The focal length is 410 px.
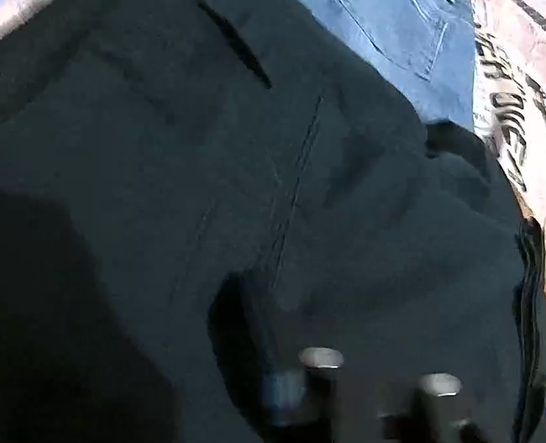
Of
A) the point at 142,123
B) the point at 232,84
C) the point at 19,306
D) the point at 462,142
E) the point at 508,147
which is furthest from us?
the point at 508,147

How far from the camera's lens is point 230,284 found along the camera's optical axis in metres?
0.12

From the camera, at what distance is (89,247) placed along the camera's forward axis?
3.76 inches

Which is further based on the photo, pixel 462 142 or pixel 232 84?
pixel 462 142

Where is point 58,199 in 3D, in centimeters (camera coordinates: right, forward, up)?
(-5.4, 9.2, 0.5)

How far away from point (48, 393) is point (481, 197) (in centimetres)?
23.5

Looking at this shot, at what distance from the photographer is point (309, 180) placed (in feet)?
0.49

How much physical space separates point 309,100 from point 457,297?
0.362 ft

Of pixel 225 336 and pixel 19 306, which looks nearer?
pixel 19 306

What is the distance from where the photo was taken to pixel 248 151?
13.5 cm

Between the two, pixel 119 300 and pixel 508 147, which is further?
pixel 508 147

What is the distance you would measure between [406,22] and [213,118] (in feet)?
0.87

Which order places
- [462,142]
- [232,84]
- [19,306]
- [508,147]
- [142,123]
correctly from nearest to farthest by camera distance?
[19,306] → [142,123] → [232,84] → [462,142] → [508,147]

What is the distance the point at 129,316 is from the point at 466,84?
338mm

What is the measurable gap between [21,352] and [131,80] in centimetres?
8.3

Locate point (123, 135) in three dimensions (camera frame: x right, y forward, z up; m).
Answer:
(-0.042, 0.106, 0.024)

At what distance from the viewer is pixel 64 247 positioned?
9.1 cm

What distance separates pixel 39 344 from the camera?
0.08 meters

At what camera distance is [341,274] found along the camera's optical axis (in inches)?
5.77

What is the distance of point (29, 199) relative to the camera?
0.09m

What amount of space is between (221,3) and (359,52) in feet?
0.50

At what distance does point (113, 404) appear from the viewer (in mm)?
87

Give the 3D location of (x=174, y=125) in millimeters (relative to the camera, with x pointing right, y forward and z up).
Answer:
(-30, 118, 29)
